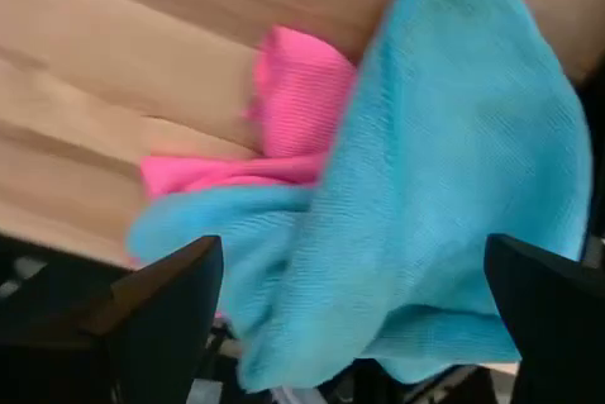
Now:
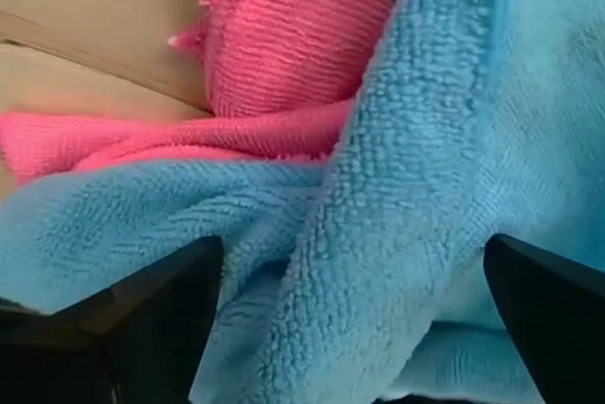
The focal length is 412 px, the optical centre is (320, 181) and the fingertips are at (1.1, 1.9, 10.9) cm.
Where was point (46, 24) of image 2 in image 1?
[173, 106]
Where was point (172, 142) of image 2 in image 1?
[242, 173]
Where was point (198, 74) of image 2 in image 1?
[256, 132]
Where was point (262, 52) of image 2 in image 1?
[292, 120]
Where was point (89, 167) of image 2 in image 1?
[192, 189]
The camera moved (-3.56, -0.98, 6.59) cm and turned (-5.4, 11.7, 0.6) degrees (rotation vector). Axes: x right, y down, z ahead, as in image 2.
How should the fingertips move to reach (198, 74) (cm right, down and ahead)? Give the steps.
Match in image 1: (256, 132)
Lens distortion: small
With the camera's turn undone = (256, 132) rotated by (5.4, -11.7, -0.6) degrees = (163, 89)
Disparity in x = 163 - 198 = -35 px
Pixels from centre = 163 - 320 = -157 px
Depth = (focal length * move right - pixels from centre * move ahead) / disparity = (412 * (-3.56) - (-157) * 6.59) / (-35) = (-1466.72 - (-1034.63)) / (-35) = -432.09 / (-35) = 12.3 cm
Right of the camera = (x - centre x) * depth / focal length = (198 - 320) * 12.3 / 412 = -3.6 cm
Down from the camera = (y - centre y) * depth / focal length = (74 - 181) * 12.3 / 412 = -3.2 cm
From the fingertips = (right, down, depth) - fingertips = (-3.6, -3.2, 12.3) - (1.1, 1.9, 10.9) = (-4.7, -5.1, 1.4) cm
Between the fingers? no
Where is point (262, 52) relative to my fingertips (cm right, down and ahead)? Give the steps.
Match in image 1: (292, 120)
Lens distortion: small
With the camera's turn undone = (292, 120) rotated by (5.4, -11.7, -0.6) degrees = (203, 77)
Disparity in x = 203 - 262 = -59 px
Pixels from centre = 203 - 320 = -117 px
Depth = (focal length * move right - pixels from centre * move ahead) / disparity = (412 * (-3.56) - (-117) * 6.59) / (-59) = (-1466.72 - (-771.03)) / (-59) = -695.69 / (-59) = 11.8 cm
Right of the camera = (x - centre x) * depth / focal length = (262 - 320) * 11.8 / 412 = -1.7 cm
Down from the camera = (y - centre y) * depth / focal length = (52 - 181) * 11.8 / 412 = -3.7 cm
From the fingertips = (right, down, depth) - fingertips = (-1.7, -3.7, 11.8) - (1.1, 1.9, 10.9) = (-2.8, -5.6, 0.9) cm
Between the fingers? no
